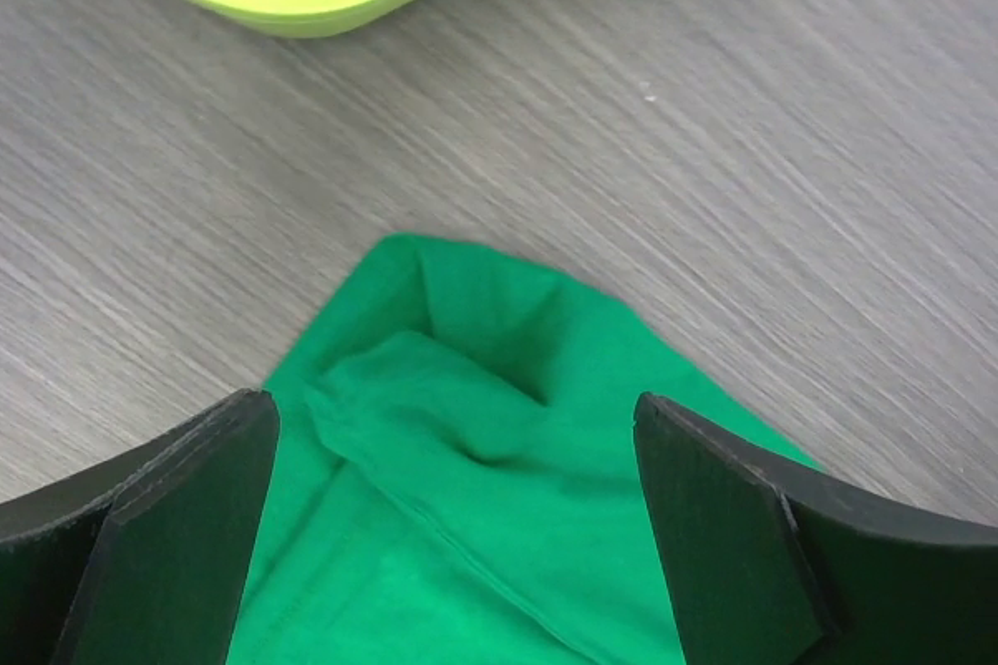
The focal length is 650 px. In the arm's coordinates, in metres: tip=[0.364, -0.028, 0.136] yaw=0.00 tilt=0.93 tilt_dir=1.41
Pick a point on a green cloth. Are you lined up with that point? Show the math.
Green cloth: at (455, 569)
Going straight down, the gripper lands at: (401, 389)
Error right in the image ≈ 0.025 m
Error up in the image ≈ -0.075 m
Image right, in the arm's axes = (cos(yaw), sin(yaw)) = (cos(0.00), sin(0.00)) = (1.000, 0.000)
Image up, in the arm's axes = (-sin(yaw), cos(yaw)) = (0.000, 1.000)
Move = error right × image right + error up × image up = 0.025 × (1.000, 0.000) + (-0.075) × (0.000, 1.000) = (0.025, -0.075) m
Target = tip + move = (0.364, -0.028) + (0.025, -0.075) = (0.389, -0.103) m
Distance to move = √(0.025² + (-0.075)²) = 0.079 m
Lined up (within 0.02 m)? 0.079 ≥ 0.02, so no
